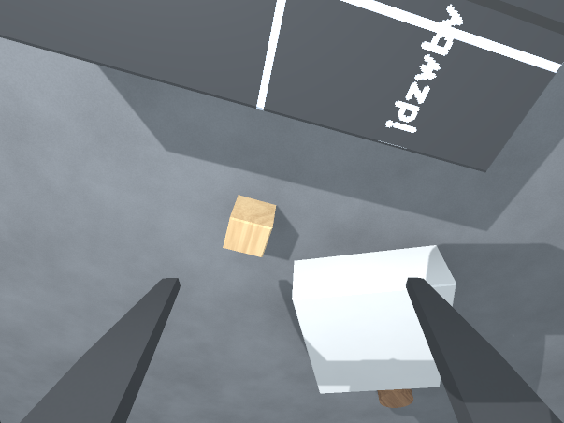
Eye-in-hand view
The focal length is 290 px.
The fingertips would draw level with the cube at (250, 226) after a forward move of 4 centimetres.
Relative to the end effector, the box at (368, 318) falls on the right.
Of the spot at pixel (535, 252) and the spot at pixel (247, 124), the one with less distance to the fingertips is the spot at pixel (247, 124).
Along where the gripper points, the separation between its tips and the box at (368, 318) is 3 centimetres.
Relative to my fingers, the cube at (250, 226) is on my left.
